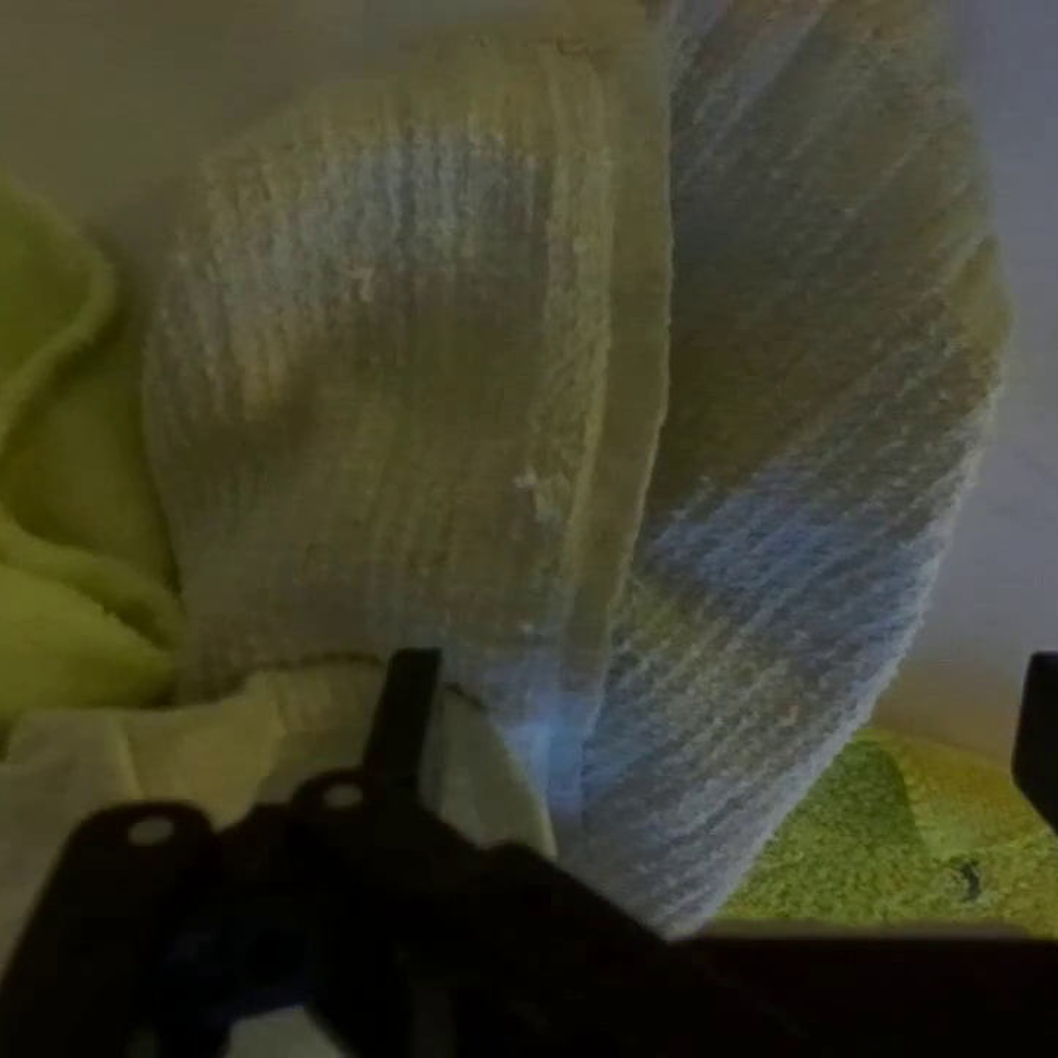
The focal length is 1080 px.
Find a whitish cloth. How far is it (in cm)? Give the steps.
Position in the image: (426, 482)
Edges: (178, 248), (949, 519)
Apparent size = sqrt((949 - 178)^2 + (519 - 248)^2) = 817 px
Physical size ≈ 13.7 cm
Depth = focal length * physical size / apparent size = 1080 * 13.7 / 817 = 18.1 cm
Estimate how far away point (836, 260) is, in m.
0.18
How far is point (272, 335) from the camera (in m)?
0.18
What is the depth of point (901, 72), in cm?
17.7
